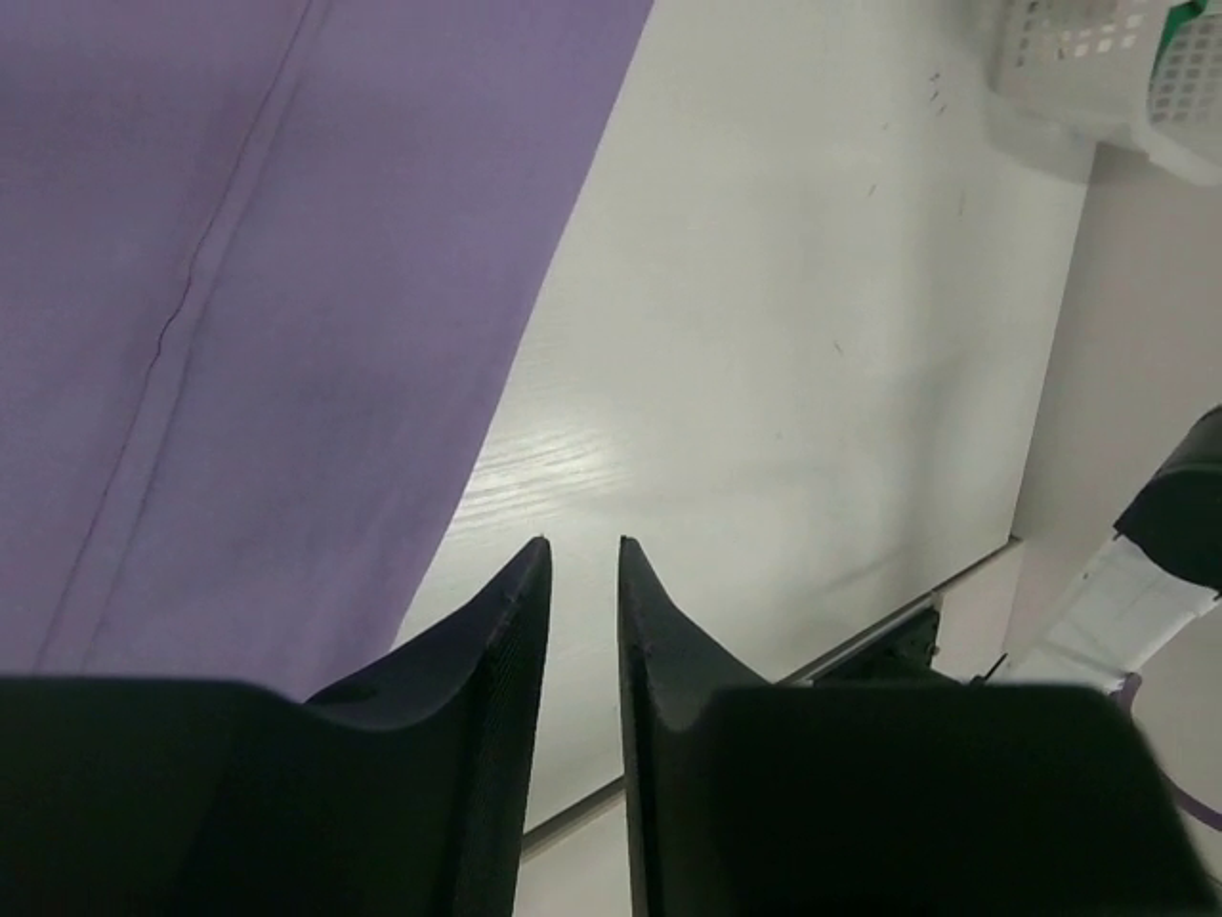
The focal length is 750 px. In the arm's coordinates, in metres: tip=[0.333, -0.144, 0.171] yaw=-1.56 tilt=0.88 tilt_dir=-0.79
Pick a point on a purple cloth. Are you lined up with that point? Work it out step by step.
Purple cloth: pixel (287, 211)
Spot straight below the gripper: (298, 403)
Offset right in the picture ≈ 0.003 m
Offset up in the picture ≈ 0.065 m
Picture right, in the arm's axes = (cos(yaw), sin(yaw)) = (cos(-1.56), sin(-1.56)) = (0.011, -1.000)
Picture up, in the arm's axes = (-sin(yaw), cos(yaw)) = (1.000, 0.011)
Move = offset right × picture right + offset up × picture up = 0.003 × (0.011, -1.000) + 0.065 × (1.000, 0.011) = (0.065, -0.002) m
Target = tip + move = (0.333, -0.144) + (0.065, -0.002) = (0.398, -0.146) m
Length of the move = √(0.065² + (-0.002)²) = 0.065 m
Lined up (within 0.02 m)? 0.065 ≥ 0.02, so no
